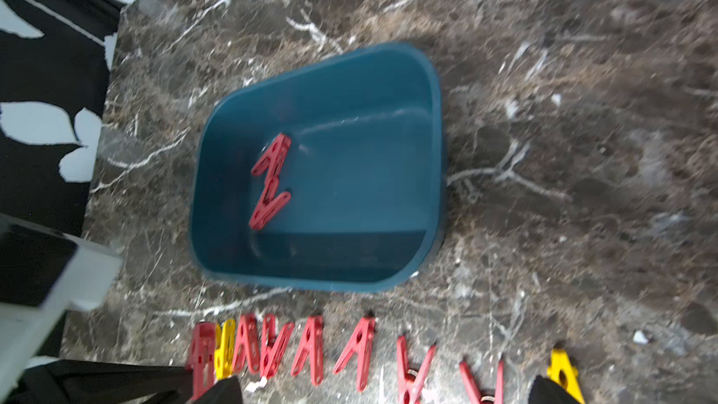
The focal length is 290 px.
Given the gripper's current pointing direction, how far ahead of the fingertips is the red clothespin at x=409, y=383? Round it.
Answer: 0.09 meters.
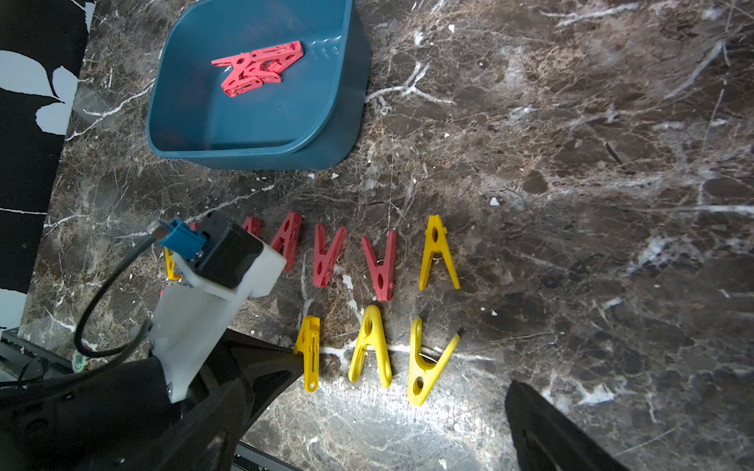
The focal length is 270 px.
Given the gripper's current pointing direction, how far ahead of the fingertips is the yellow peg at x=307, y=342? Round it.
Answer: 0.11 meters.
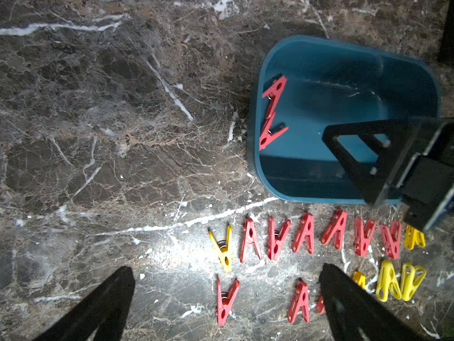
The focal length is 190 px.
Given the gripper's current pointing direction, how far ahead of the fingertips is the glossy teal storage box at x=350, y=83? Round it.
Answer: 0.24 meters.
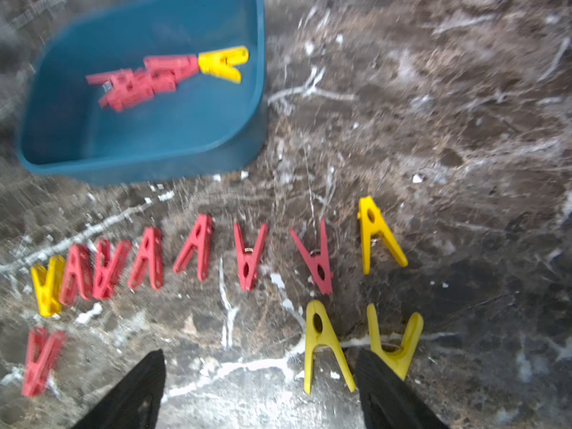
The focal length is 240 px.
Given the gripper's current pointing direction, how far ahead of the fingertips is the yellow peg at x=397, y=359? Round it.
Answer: 0.04 meters.
